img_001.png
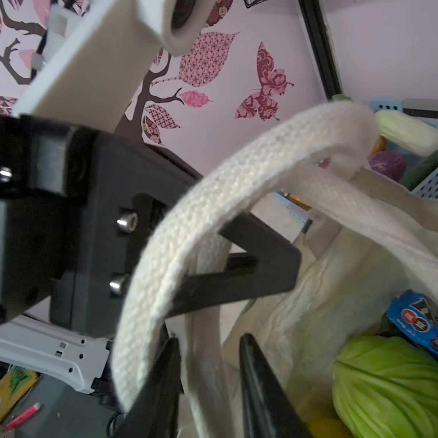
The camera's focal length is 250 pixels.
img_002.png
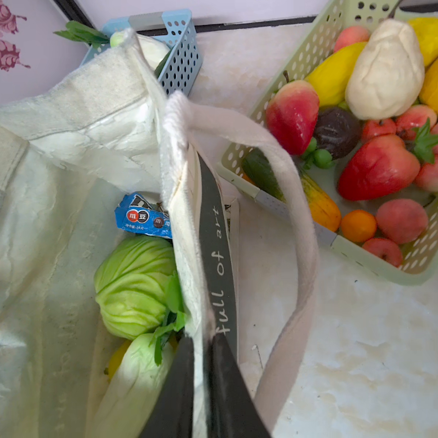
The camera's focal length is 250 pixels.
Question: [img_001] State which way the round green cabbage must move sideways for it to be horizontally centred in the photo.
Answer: left

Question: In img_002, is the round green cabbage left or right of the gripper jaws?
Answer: left

